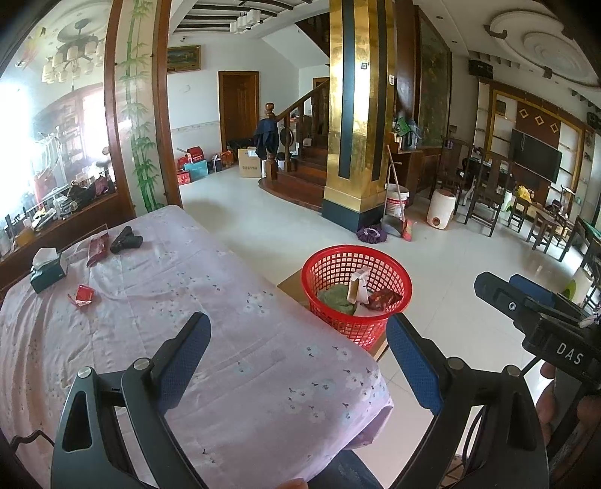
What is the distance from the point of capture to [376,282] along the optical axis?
489 millimetres

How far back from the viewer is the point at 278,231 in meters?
2.199

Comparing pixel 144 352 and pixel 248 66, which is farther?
pixel 248 66

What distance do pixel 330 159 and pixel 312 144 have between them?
1.408m

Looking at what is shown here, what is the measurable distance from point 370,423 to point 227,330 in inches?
11.61

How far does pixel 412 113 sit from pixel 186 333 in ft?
10.298

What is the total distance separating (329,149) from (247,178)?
1990 mm

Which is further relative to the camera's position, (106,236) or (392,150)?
(392,150)

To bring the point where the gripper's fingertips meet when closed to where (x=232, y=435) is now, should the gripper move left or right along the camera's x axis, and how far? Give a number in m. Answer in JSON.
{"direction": "left", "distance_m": 0.081}

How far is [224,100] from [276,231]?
12.050ft

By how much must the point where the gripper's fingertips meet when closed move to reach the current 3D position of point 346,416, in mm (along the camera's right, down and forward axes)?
(58, 170, 95)

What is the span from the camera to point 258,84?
4.204m

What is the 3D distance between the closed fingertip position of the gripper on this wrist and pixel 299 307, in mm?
268

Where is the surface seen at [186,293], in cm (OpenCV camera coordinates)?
(-22.6, 8.7, 41.6)

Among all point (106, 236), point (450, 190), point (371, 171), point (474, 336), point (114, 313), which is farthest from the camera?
point (450, 190)

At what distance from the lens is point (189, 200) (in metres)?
2.970

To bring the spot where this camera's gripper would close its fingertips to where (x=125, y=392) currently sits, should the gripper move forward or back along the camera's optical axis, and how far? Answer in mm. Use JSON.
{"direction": "back", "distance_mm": 82}

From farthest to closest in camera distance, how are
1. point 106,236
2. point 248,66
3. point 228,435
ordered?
1. point 248,66
2. point 106,236
3. point 228,435

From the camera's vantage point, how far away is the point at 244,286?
43.1cm

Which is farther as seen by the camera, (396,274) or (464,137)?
(464,137)

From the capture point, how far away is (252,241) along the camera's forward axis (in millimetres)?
2057

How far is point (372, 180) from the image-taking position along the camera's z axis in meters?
2.001

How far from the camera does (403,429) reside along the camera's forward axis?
28.70 inches

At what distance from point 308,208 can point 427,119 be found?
244.9 cm

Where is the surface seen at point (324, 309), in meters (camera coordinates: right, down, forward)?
(0.040, 0.093, 0.355)

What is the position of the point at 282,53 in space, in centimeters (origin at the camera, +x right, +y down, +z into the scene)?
(-39.2, -467.1, 399.7)

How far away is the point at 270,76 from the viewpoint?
423.8 centimetres
